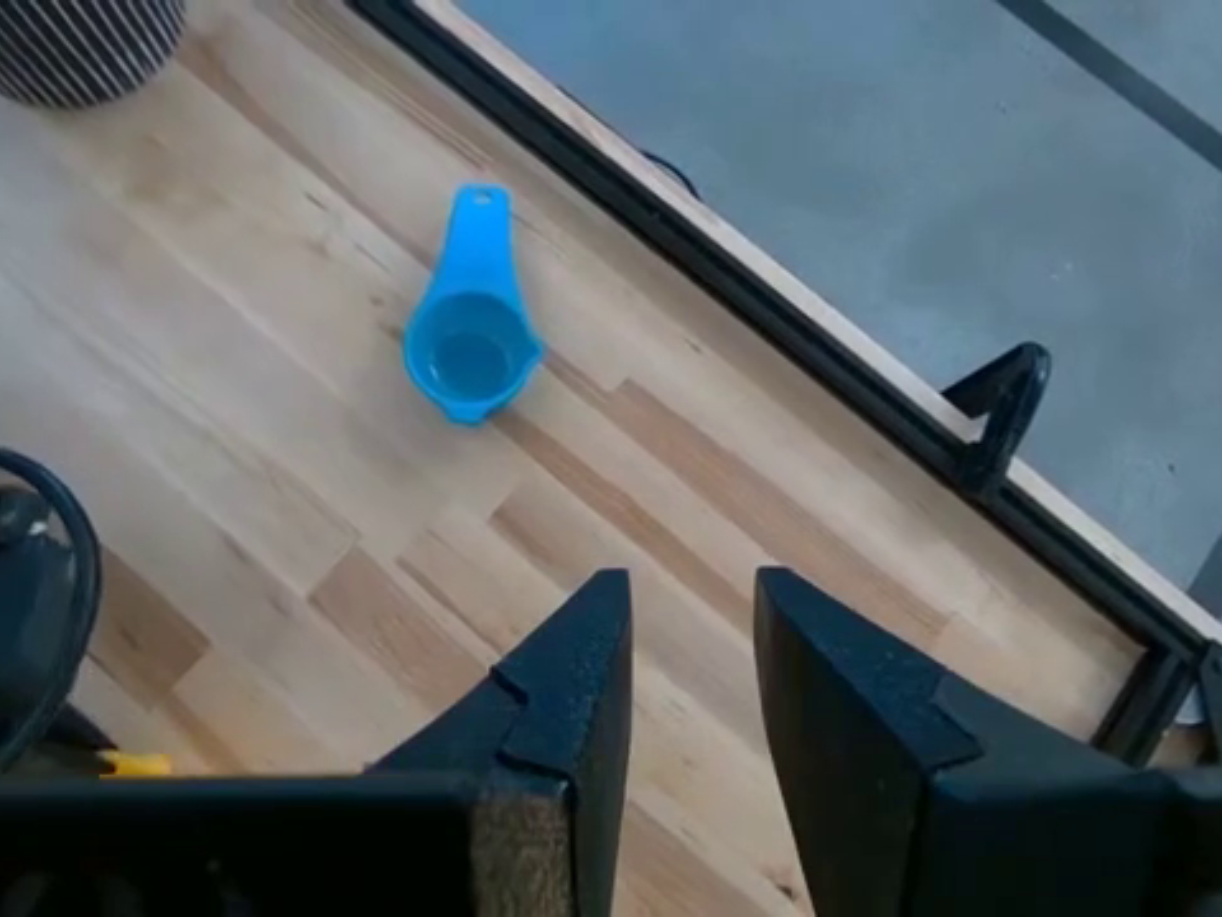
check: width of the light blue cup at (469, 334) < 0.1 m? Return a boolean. true
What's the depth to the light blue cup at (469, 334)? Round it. Roughly 44 cm.
